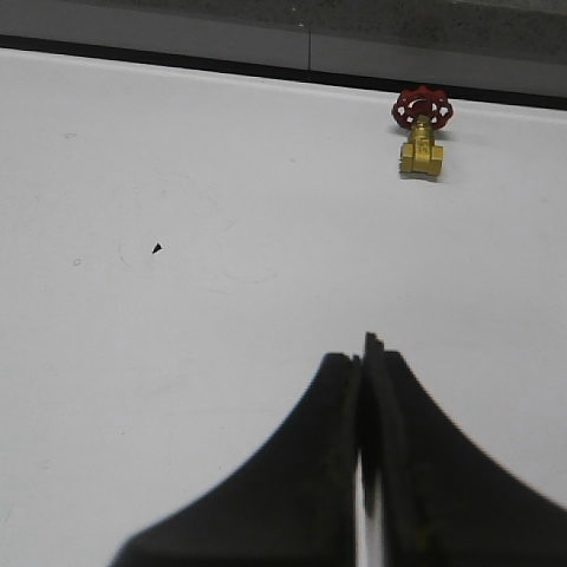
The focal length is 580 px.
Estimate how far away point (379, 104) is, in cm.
54.5
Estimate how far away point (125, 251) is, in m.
0.40
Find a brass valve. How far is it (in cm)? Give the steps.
Position in the image: (423, 111)
Opposite edges: (414, 172), (425, 87)
Size in the image = √((425 - 414)² + (172 - 87)²) = 86 px
Physical size ≈ 7.2 cm
Depth = focal length × physical size / size in the image = 580 × 7.2 / 86 = 48.6 cm
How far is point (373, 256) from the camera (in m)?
0.42
